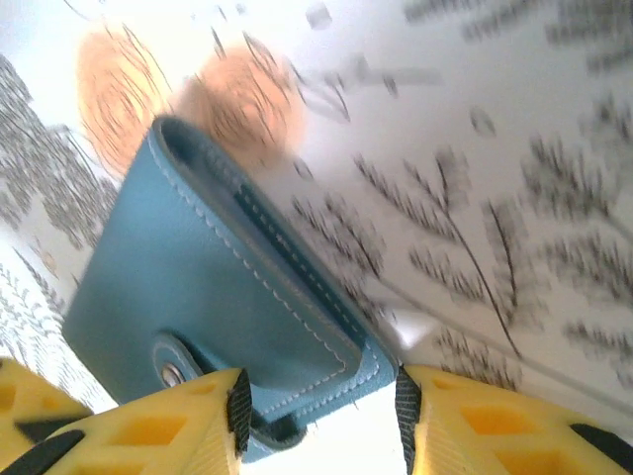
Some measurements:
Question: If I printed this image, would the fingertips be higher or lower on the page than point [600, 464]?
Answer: higher

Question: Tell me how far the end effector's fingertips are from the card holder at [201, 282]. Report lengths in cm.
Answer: ~3.8cm

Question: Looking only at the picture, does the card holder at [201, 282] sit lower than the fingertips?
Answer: no

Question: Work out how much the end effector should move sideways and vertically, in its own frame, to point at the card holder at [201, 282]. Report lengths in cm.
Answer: left: 2.9cm, up: 2.4cm

